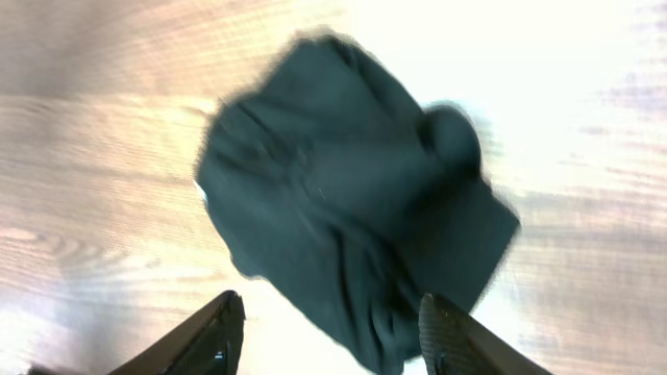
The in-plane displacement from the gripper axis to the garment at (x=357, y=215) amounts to 0.8 inches to the right and 2.1 inches down.
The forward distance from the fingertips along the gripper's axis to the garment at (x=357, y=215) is 5.9 inches.
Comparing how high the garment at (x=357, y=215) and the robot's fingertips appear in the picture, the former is higher.
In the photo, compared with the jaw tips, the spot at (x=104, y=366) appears lower.
